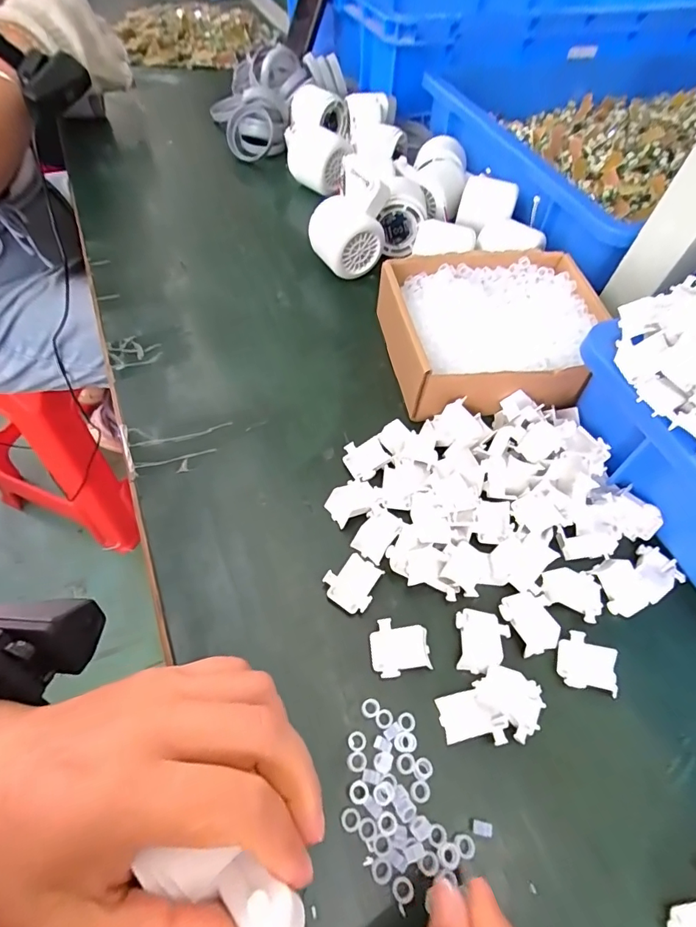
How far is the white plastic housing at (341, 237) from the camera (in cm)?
43.4
